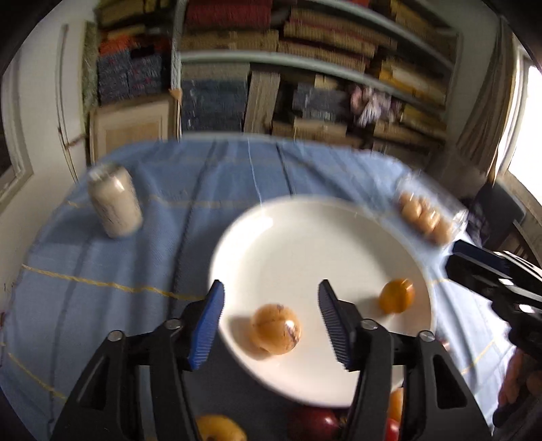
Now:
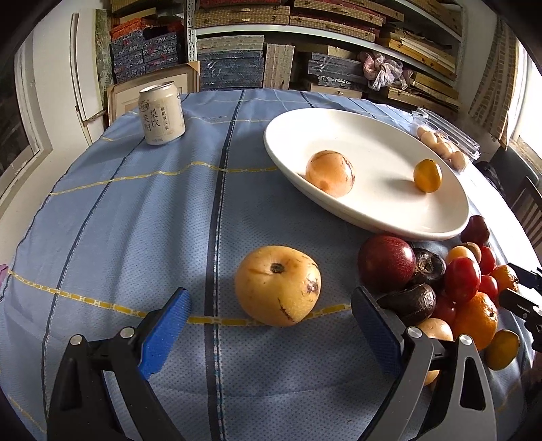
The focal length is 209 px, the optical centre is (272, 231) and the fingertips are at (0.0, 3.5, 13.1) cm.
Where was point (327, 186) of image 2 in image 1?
[267, 352]
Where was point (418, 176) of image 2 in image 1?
[385, 299]
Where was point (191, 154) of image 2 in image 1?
[142, 269]
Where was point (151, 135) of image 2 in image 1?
[106, 226]
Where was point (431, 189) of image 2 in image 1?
[396, 311]
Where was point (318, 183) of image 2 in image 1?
[259, 347]
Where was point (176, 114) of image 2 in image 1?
[128, 207]
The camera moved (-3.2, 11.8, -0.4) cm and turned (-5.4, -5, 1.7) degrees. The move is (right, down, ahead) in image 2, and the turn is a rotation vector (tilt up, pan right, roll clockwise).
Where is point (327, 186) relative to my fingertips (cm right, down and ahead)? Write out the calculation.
Same point in image 1: (267, 352)
Lens distortion: too large to triangulate
Depth by eye ≈ 16.1 cm
Right of the camera ≈ 4.4 cm
Down from the camera ≈ -3.6 cm
Offset = (right, down, depth) - fingertips = (4.4, -3.6, 16.1) - (0.0, 3.5, 13.1) = (4.4, -7.1, 3.0) cm
Between the fingers? no
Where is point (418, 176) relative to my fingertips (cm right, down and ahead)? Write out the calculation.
Same point in image 1: (385, 299)
Lens distortion: too large to triangulate
Depth by eye ≈ 19.3 cm
Right of the camera ≈ 17.0 cm
Down from the camera ≈ -6.3 cm
Offset = (right, down, depth) - fingertips = (17.0, -6.3, 19.3) - (0.0, 3.5, 13.1) = (17.0, -9.8, 6.2) cm
Between the fingers? no
